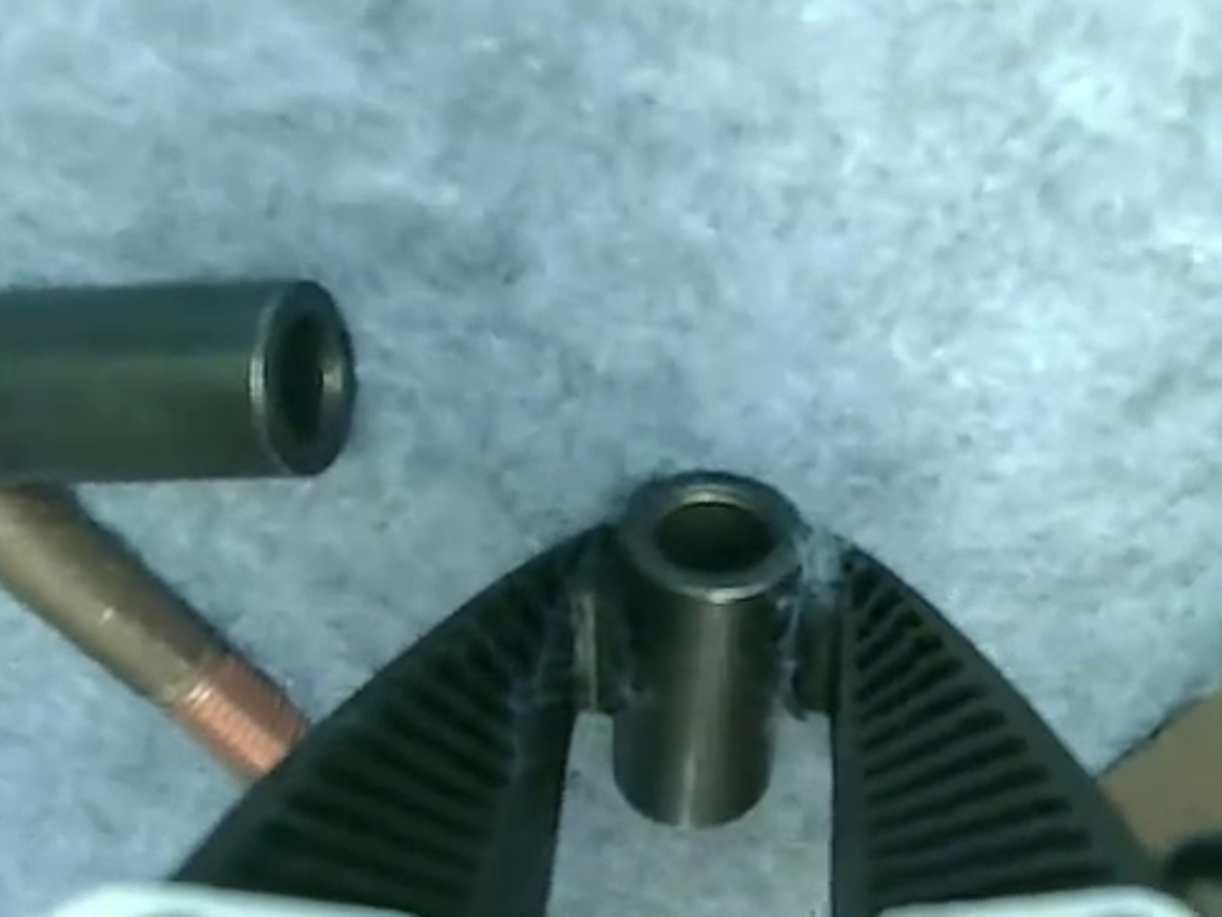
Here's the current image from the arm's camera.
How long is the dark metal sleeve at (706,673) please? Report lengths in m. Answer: Approx. 0.04 meters
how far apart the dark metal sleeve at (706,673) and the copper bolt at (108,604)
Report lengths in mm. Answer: Approx. 63 millimeters
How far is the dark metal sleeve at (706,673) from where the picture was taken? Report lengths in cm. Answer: Approx. 11 centimeters
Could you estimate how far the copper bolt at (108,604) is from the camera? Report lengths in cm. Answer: Approx. 12 centimeters
